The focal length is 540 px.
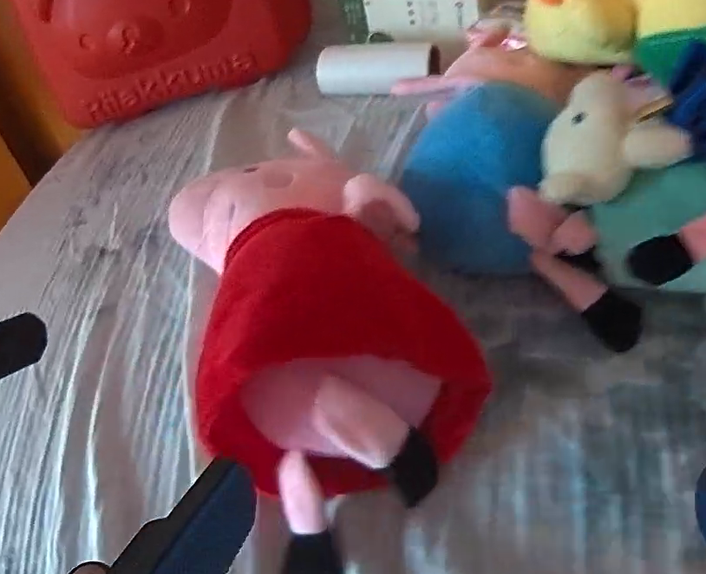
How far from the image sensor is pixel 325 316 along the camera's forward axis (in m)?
0.185

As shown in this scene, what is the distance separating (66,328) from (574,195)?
34.7cm

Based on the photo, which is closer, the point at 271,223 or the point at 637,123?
the point at 637,123

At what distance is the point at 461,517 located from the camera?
21.0 cm

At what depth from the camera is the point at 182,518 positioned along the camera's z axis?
0.089m

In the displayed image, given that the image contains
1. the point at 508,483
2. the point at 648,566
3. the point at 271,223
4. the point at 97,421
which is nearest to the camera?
the point at 648,566

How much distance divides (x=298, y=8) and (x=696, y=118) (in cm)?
42.1

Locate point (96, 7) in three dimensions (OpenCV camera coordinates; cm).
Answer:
(-25.5, -25.6, 41.3)

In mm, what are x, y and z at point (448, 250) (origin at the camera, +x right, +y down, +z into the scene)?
(47, -18, 263)

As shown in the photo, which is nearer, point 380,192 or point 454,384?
point 454,384

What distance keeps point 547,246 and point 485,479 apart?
0.367ft

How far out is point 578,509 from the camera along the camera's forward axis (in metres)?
0.198

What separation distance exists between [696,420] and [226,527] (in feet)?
0.698

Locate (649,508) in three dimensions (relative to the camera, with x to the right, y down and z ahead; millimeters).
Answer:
(122, 96, 188)

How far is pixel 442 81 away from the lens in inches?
11.30

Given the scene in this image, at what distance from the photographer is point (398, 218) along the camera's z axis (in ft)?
0.780

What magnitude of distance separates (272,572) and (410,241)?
0.171 meters

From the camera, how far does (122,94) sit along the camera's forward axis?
496 millimetres

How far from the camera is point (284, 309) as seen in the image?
0.612ft

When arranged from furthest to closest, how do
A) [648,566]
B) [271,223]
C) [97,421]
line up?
[97,421] → [271,223] → [648,566]

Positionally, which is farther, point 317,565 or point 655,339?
point 655,339

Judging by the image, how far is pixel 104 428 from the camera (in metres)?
0.289

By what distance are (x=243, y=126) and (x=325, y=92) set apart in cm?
8.0
